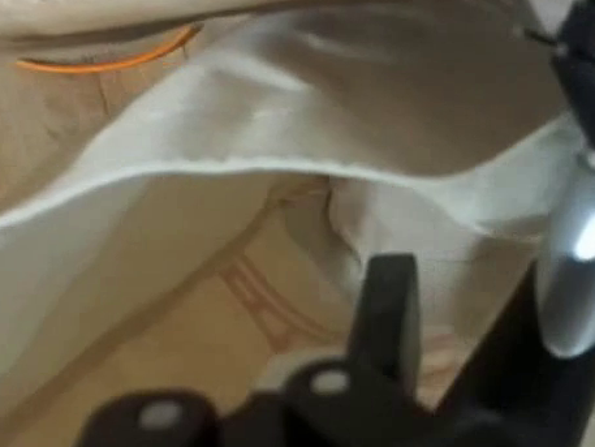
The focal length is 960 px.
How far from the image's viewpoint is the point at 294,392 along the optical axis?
0.116m

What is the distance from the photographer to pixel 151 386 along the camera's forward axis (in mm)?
391

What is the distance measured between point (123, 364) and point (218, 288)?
8.1 centimetres

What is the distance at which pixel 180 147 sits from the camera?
0.171 m

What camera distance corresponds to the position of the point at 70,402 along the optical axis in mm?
356

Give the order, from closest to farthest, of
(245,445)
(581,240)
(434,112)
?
(245,445), (581,240), (434,112)

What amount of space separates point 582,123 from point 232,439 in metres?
0.079

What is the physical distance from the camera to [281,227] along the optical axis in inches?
20.42

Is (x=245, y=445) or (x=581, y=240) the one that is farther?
(x=581, y=240)

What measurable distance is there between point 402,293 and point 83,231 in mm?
131

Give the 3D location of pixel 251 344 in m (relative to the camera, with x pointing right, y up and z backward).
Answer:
(-0.019, -0.055, -0.452)

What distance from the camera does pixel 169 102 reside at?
192mm

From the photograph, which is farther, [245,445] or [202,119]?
[202,119]

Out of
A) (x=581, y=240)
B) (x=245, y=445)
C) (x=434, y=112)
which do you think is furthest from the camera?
(x=434, y=112)

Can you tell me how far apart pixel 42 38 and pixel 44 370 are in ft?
0.474

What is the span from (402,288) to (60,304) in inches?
6.58

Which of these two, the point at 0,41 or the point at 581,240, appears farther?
the point at 0,41

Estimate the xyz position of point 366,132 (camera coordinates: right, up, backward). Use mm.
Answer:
(13, 17, -180)

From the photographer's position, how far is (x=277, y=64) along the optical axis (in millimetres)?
207

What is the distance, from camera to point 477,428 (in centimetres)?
9.8

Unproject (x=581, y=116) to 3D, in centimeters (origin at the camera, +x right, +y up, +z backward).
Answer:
(4.7, 1.8, -15.5)

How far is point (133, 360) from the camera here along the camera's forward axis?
0.387 m

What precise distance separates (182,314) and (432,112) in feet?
0.828
